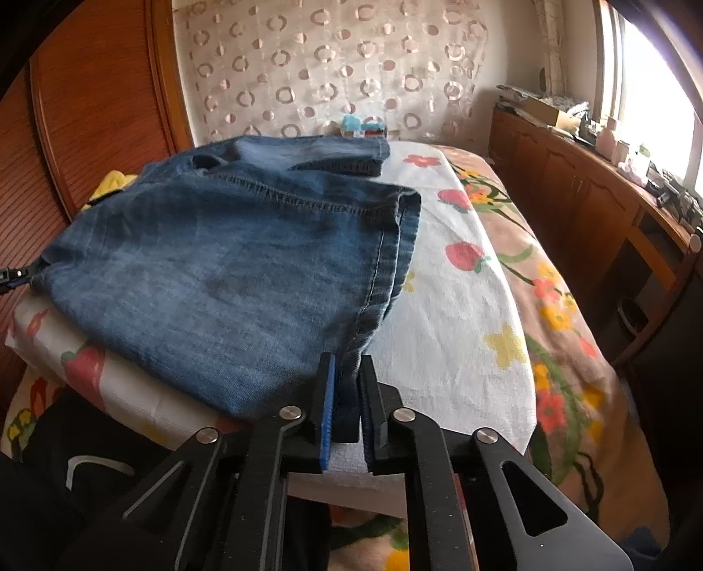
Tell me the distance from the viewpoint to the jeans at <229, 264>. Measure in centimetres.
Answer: Depth: 19 cm.
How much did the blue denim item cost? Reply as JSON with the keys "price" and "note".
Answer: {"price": null, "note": "The photo can't show what the denim item cost."}
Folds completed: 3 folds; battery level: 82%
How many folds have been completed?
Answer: 3 folds have been completed.
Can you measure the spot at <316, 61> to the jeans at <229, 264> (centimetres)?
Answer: Estimated: 204 cm.
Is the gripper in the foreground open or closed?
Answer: Slightly open, around the denim.
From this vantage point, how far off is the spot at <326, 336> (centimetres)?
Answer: 14 cm from the camera.
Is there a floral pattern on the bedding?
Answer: Yes, there is.
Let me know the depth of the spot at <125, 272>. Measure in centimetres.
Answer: 19 cm or so.
